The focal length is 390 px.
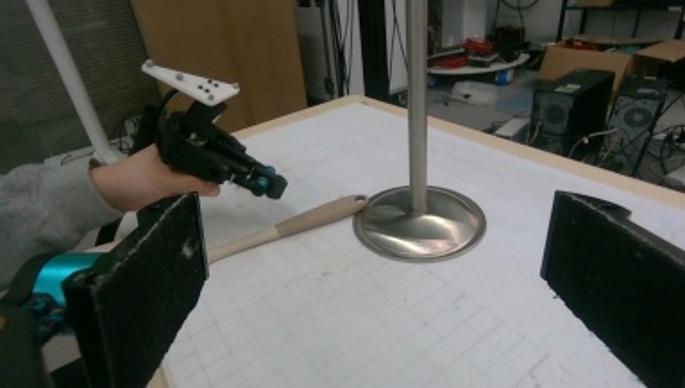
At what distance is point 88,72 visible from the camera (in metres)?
2.501

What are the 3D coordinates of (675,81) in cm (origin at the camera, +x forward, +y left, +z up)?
(215.6, -181.3, 61.5)

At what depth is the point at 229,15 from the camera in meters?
2.005

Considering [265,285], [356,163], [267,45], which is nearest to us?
[265,285]

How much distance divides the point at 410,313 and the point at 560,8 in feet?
11.780

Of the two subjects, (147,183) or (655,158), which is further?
(655,158)

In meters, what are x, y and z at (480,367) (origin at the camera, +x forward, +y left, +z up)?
(0.285, -0.100, -0.127)

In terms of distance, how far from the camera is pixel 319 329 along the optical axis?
329 millimetres

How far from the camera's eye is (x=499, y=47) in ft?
10.602

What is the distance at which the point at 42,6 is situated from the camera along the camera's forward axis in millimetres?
1885

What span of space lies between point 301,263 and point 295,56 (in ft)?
6.822

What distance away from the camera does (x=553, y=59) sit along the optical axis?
2495mm

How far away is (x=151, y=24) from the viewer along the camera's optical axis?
1.858m

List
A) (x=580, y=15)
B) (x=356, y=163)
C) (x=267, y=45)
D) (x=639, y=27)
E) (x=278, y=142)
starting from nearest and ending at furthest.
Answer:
(x=356, y=163)
(x=278, y=142)
(x=267, y=45)
(x=639, y=27)
(x=580, y=15)

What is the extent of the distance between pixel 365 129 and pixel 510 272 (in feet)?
1.332

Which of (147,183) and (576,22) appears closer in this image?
(147,183)

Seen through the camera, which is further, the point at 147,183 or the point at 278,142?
the point at 278,142

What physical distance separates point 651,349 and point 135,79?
10.203ft

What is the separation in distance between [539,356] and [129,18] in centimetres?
300.1

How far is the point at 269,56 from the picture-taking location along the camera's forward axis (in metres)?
2.190

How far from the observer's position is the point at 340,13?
64.61 inches

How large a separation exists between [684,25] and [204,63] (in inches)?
108.73

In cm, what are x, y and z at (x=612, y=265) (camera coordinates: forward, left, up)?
(7.4, -5.1, -1.3)
